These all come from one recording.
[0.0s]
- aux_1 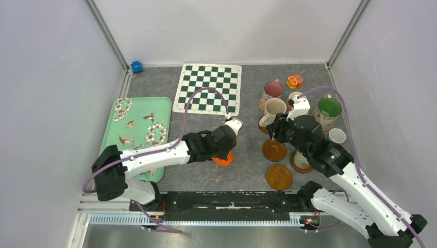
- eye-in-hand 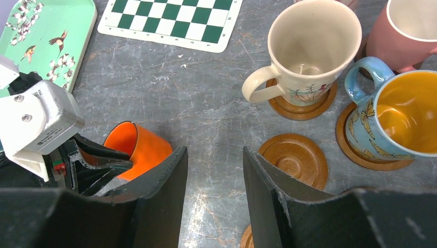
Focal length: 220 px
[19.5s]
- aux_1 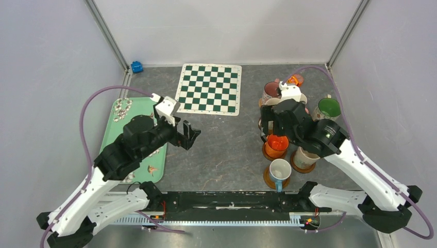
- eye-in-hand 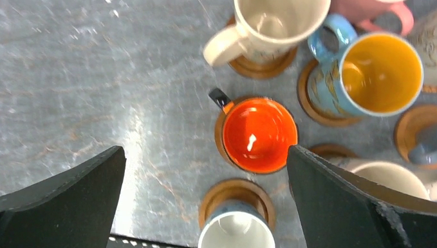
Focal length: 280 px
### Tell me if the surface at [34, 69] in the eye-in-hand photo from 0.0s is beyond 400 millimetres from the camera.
yes

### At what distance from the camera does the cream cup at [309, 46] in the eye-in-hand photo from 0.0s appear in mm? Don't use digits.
three hundred twelve millimetres

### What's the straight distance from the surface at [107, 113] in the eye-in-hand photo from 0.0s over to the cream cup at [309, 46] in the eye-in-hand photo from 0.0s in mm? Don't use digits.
four hundred seven millimetres

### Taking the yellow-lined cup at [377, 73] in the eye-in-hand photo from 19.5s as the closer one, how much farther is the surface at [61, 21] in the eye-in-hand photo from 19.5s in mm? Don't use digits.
sixty-five millimetres

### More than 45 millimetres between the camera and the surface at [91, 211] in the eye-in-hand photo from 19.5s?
yes

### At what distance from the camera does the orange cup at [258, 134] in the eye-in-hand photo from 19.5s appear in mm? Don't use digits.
three hundred seventy-six millimetres

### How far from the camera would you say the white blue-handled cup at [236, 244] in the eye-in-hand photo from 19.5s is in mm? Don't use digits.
three hundred sixty-five millimetres

